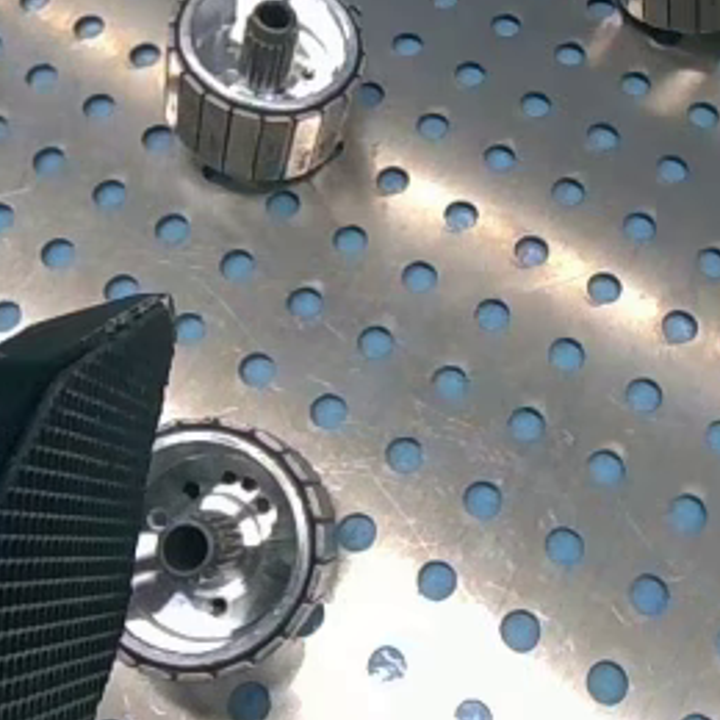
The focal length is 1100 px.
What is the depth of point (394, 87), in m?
0.237
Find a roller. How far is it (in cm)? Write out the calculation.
Location: (209, 580)
Edge pixels: (216, 672), (253, 434)
Apparent size = √((253 - 216)² + (672 - 434)²) = 241 px
Physical size ≈ 3.5 cm
Depth = focal length · physical size / apparent size = 1100 · 3.5 / 241 = 16.0 cm
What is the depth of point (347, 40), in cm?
21.5
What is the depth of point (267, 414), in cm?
19.9
